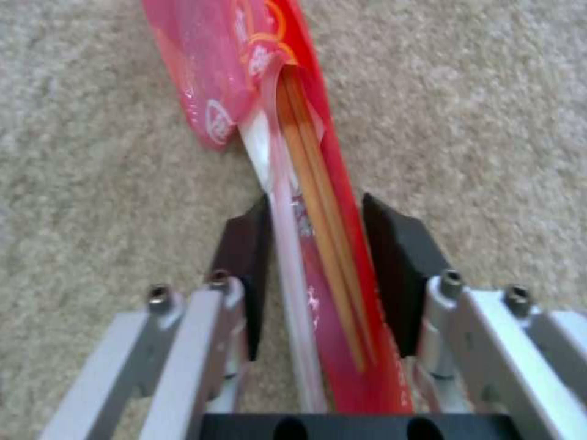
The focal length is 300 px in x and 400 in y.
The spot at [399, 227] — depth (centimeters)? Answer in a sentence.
Along the camera's viewing axis, the spot at [399, 227] is 10.1 cm out.
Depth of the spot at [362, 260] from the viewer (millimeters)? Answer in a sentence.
Along the camera's viewing axis, the spot at [362, 260] is 123 mm out.
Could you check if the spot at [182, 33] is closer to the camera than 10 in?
yes
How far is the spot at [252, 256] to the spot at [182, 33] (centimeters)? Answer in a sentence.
From the spot at [252, 256] to the spot at [182, 33] it is 10.0 cm.
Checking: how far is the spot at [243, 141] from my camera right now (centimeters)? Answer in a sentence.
Measured from the camera, the spot at [243, 141] is 15.1 cm away.
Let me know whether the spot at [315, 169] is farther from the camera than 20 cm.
no
